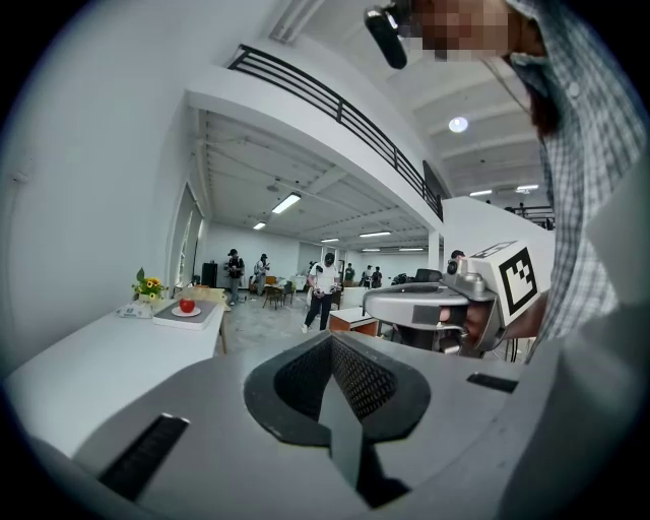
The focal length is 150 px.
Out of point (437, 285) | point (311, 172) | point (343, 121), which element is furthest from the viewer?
point (311, 172)

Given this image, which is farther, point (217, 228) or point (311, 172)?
point (217, 228)

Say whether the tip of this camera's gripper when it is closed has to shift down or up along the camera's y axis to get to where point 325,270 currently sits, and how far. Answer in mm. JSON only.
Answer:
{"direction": "down", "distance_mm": 134}

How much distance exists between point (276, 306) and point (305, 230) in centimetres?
264.8

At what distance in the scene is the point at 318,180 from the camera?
8.067 feet

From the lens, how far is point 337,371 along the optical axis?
0.09 m

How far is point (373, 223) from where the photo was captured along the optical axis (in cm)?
434.4

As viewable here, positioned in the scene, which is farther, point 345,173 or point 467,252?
point 467,252

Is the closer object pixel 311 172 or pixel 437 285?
pixel 437 285

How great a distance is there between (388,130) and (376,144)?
1022 millimetres

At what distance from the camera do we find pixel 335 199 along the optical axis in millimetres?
3197

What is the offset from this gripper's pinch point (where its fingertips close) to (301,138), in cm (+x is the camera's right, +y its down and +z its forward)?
(-28.3, -128.9, 119.8)

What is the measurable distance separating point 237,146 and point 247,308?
366.0 centimetres

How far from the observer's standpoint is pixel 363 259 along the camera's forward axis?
521.5 cm

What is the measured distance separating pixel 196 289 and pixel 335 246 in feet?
13.75

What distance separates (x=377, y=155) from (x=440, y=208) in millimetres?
3635

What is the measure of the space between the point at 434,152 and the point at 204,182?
18.533 feet

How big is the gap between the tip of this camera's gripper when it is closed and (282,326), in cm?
332.0

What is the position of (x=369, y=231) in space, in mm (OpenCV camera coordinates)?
(1327, -943, 4839)

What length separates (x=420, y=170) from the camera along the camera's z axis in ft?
11.59

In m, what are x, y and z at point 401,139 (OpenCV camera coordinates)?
(1.759, -2.894, 2.914)

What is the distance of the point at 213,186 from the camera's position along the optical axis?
105.44 inches

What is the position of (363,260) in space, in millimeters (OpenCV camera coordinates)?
(1202, 16, 5213)

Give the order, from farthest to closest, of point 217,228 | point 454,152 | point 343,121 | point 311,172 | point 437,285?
1. point 217,228
2. point 454,152
3. point 311,172
4. point 343,121
5. point 437,285

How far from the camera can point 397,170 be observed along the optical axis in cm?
254.7

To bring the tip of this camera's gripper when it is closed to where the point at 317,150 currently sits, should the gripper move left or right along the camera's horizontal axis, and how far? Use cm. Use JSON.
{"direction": "left", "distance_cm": 12.8}

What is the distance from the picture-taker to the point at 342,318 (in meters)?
1.80
